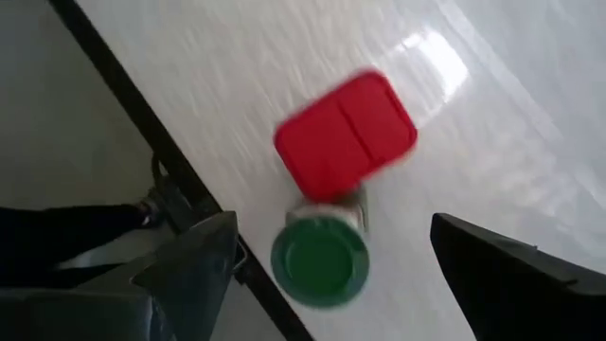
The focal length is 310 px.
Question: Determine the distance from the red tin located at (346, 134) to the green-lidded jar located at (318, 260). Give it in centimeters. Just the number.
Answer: 6.5

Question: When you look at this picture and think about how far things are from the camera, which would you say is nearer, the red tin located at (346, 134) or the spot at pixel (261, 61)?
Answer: red tin located at (346, 134)

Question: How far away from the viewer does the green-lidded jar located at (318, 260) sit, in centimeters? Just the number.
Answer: 14.6

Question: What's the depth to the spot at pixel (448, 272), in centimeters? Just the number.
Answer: 9.5

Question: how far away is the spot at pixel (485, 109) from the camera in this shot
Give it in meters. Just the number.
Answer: 0.216

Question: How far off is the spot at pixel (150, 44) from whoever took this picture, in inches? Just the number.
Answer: 10.6

